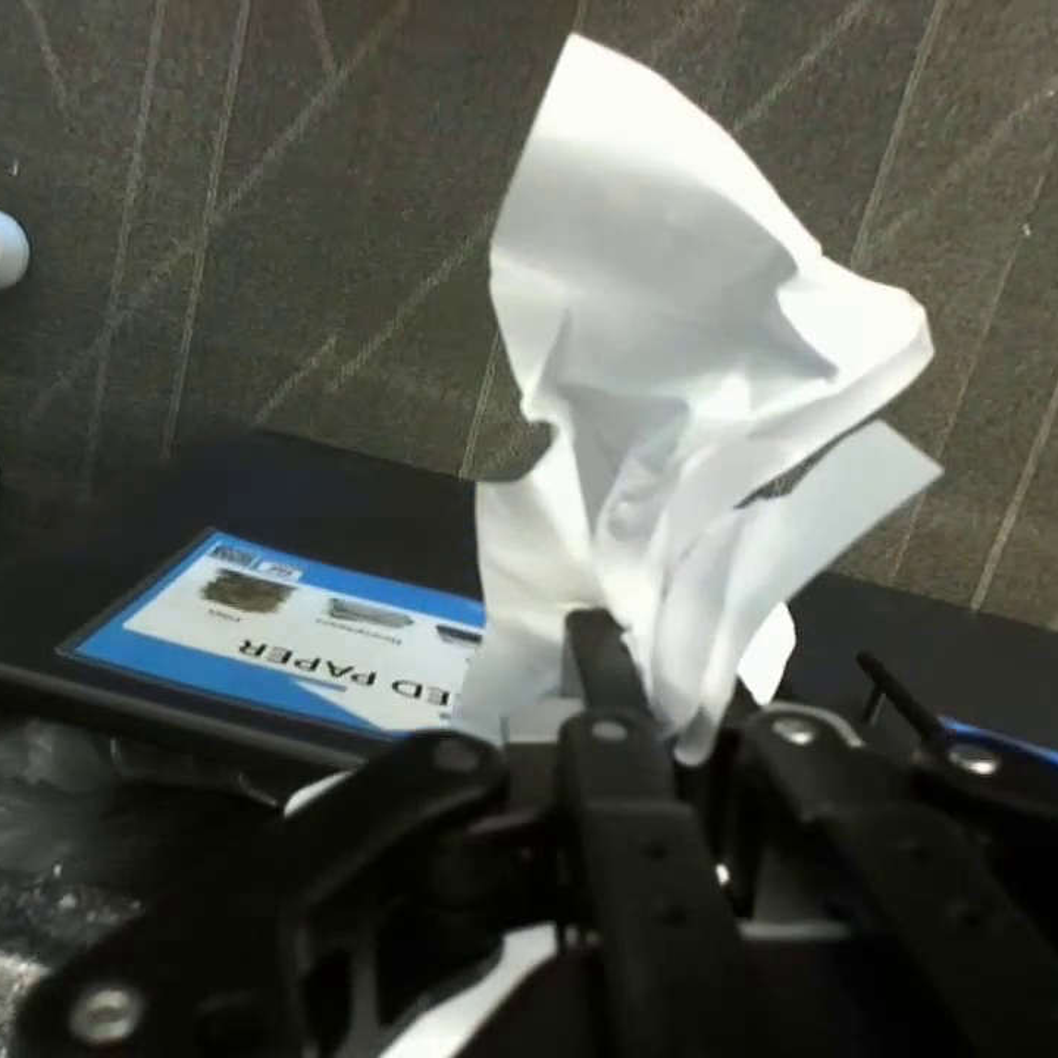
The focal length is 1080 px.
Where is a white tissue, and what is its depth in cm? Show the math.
Position in the image: (710, 350)
Opposite edges: (683, 758), (731, 140)
Apparent size = sqrt((731 - 683)^2 + (758 - 140)^2) = 620 px
True size ≈ 8.4 cm
Distance = focal length * true size / apparent size = 1080 * 8.4 / 620 = 14.6 cm
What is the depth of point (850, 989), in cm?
8.9
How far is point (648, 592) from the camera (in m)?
0.153
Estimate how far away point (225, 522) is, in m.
0.718
